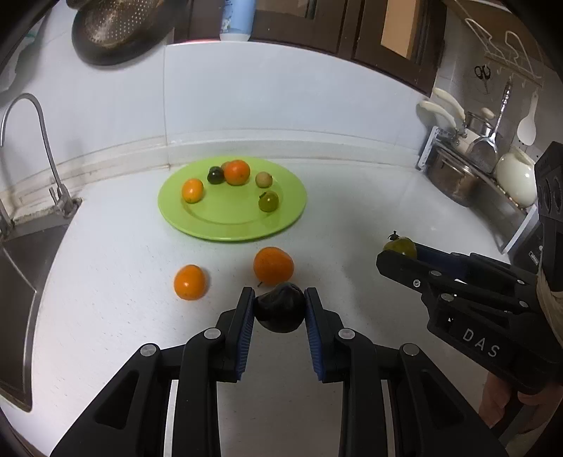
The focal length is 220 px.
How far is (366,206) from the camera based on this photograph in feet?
1.164

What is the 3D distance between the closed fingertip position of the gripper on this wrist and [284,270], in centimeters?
7.1

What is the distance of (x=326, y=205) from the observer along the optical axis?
0.337 m

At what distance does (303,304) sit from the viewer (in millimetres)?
107

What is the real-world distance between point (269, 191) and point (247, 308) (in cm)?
21.3

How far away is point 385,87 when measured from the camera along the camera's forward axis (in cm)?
38.2

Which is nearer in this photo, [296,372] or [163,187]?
[296,372]

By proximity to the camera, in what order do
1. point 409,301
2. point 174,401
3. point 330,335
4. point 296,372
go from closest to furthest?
point 330,335
point 174,401
point 296,372
point 409,301

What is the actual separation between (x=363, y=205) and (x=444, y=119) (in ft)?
1.634

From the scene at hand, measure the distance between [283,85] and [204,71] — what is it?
0.153 m

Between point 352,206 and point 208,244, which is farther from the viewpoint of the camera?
point 352,206

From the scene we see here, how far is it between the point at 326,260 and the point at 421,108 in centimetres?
56.7

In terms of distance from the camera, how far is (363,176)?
0.447 meters

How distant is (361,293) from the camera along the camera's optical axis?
0.225 metres

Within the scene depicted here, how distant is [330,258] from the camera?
0.846 feet

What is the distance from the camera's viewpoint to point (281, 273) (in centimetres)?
20.0

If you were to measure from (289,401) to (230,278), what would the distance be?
0.440 ft

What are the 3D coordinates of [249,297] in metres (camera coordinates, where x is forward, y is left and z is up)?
(0.107, 0.015, -0.030)

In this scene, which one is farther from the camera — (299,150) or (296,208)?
(299,150)

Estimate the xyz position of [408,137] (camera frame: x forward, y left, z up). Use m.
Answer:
(0.511, -0.386, 0.301)

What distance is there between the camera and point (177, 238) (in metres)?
0.246

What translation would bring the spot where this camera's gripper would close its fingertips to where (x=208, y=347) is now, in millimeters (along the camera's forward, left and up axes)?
(-63, 25, -4)

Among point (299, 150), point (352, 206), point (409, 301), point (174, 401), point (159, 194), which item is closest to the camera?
point (174, 401)

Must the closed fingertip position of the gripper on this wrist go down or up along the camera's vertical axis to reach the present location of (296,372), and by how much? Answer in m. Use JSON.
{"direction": "down", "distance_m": 0.078}

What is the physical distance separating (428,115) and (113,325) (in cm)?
83.0

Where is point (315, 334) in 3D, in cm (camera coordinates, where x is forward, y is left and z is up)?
(8.1, -1.5, -3.9)

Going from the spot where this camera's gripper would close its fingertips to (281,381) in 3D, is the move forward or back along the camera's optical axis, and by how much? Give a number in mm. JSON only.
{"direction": "forward", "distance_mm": 20}
